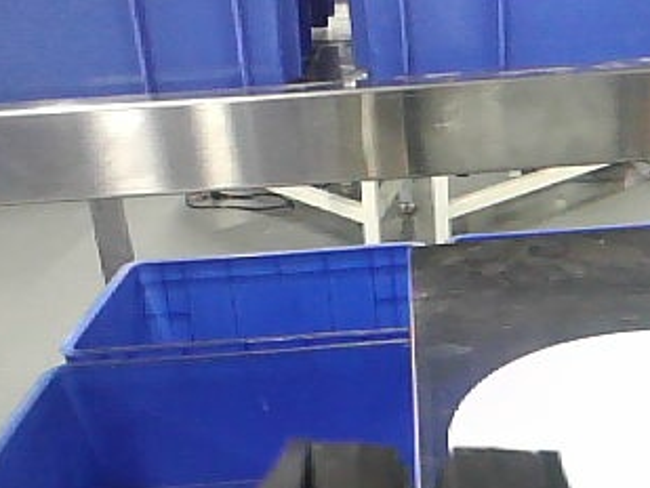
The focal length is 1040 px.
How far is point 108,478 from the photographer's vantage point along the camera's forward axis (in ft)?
3.896

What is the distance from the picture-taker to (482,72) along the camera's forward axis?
0.688m

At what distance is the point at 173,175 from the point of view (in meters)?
0.668

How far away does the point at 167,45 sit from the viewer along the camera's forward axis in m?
0.697

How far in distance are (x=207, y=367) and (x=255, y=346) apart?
0.057 meters

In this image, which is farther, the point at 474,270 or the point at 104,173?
the point at 104,173

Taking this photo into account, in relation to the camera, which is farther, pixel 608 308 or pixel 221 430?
pixel 221 430

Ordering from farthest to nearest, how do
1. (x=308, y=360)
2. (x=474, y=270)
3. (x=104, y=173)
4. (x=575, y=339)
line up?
(x=308, y=360)
(x=104, y=173)
(x=474, y=270)
(x=575, y=339)

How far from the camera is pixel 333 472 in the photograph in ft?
0.354

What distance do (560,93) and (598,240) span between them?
9.4 cm

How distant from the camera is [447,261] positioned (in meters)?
0.633

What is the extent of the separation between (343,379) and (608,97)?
1.930 ft

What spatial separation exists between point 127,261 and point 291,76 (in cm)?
78.6

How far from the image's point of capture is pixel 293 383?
1.153 m

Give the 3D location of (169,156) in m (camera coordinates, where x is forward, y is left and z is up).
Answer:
(0.665, 0.098, 0.055)

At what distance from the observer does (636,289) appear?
0.561 metres

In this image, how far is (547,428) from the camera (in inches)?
16.77

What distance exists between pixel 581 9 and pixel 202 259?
828mm

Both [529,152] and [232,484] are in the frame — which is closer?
[529,152]

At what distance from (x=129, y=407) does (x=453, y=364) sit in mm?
733

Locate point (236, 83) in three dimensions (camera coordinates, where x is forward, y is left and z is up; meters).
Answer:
(0.699, 0.058, 0.106)

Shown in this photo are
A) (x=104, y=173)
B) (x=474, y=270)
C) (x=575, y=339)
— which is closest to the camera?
(x=575, y=339)

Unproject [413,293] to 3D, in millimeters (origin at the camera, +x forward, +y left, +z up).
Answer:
(591, -50, -28)
